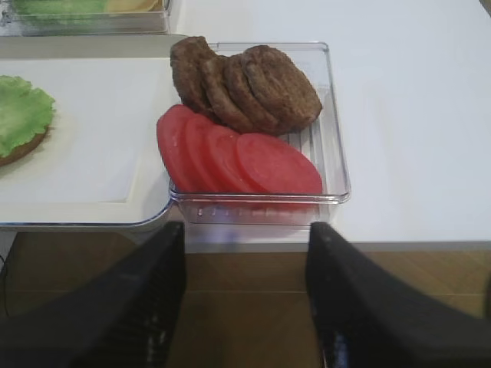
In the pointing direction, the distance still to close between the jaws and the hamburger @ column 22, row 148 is 0.220 m.
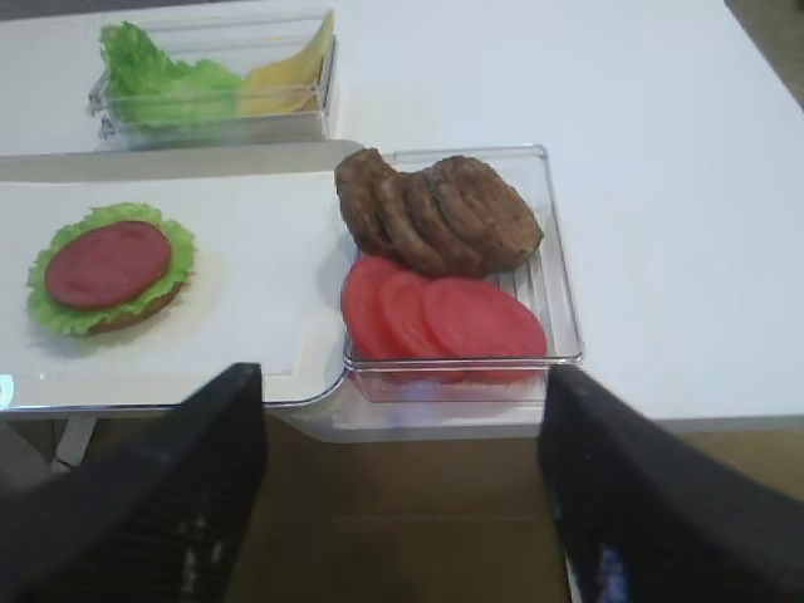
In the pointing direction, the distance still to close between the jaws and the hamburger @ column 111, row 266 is 0.296 m.
